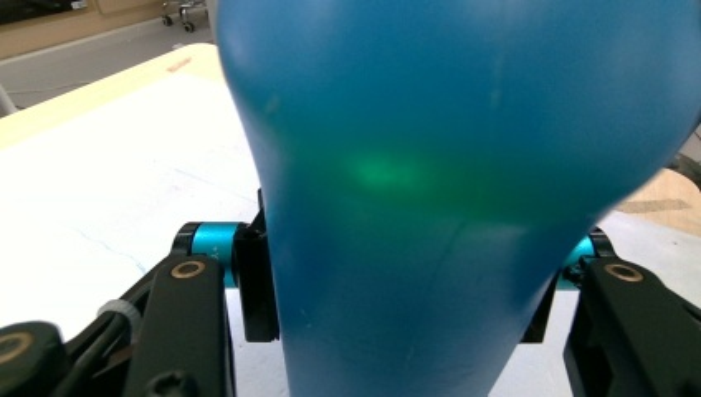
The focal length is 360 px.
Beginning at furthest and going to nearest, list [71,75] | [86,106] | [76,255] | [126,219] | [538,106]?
1. [71,75]
2. [86,106]
3. [126,219]
4. [76,255]
5. [538,106]

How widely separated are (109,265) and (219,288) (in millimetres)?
175

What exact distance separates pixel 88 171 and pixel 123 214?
0.202 feet

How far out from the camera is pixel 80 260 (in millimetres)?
201

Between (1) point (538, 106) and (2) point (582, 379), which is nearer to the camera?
(1) point (538, 106)

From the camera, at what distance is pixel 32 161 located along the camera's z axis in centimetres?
26.2

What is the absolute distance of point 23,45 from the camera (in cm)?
174.1

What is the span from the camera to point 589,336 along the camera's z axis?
69 millimetres

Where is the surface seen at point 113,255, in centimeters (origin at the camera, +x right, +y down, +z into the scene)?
(-13.7, 3.3, 20.5)

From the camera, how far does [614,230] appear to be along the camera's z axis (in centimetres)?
25.9

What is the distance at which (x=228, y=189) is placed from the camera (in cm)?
25.6

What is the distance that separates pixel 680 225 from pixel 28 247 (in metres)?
0.438

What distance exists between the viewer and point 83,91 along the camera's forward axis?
379 mm

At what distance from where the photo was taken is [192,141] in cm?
29.6

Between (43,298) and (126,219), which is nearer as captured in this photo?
(43,298)

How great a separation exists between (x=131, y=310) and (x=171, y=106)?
0.315 metres

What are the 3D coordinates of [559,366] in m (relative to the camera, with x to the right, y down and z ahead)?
(0.105, 0.084, 0.179)

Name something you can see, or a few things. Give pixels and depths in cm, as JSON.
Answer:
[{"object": "blue bottle", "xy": [447, 191], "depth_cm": 4.3}]
